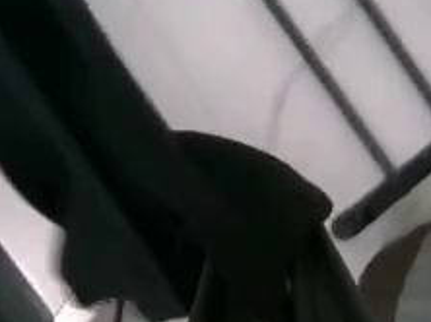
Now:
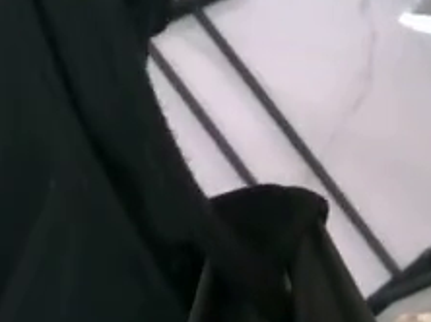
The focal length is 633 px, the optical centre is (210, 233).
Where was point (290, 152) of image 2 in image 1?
out of view
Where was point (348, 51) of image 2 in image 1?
out of view
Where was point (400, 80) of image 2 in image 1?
out of view
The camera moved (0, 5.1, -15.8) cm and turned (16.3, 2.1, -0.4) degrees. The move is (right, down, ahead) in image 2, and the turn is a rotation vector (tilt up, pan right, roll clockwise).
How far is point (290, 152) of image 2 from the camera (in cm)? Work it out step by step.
Match in image 1: out of view, so can't triangulate
Estimated depth ~ 128.1 cm
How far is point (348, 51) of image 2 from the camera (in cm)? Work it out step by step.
Match in image 1: out of view, so can't triangulate
Estimated depth ~ 141.7 cm
